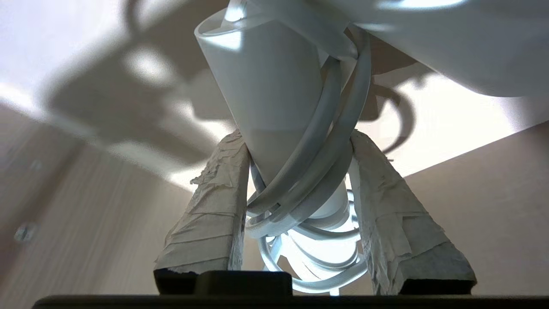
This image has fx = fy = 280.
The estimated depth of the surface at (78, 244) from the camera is 16.7 cm.
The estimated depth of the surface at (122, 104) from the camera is 16.9 cm.
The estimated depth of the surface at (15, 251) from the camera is 14.5 cm.
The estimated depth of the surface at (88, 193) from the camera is 18.2 cm.
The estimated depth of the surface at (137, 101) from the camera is 16.8 cm.
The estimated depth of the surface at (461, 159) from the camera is 20.4 cm.
